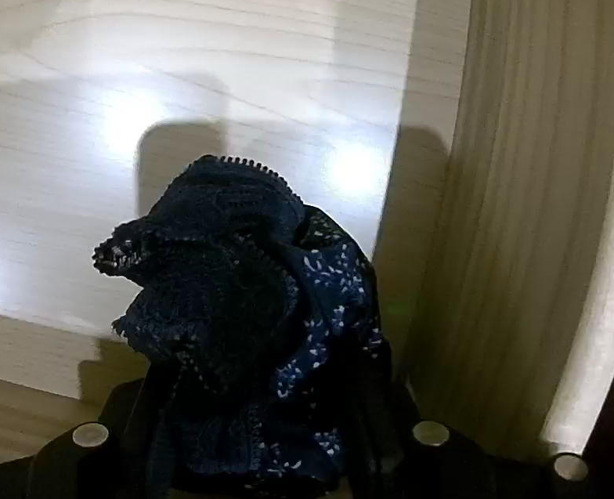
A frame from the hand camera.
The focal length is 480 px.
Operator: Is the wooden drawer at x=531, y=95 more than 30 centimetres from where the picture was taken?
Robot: nope
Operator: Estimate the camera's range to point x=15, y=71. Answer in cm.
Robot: That's 11.2 centimetres.
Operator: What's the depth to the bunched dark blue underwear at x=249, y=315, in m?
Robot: It's about 0.092 metres away.
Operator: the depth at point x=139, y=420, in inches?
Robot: The depth is 3.1 inches.
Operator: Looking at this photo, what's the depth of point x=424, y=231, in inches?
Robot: The camera is 5.8 inches from point x=424, y=231.
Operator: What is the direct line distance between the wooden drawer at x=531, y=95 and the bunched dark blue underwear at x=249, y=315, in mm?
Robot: 87 millimetres
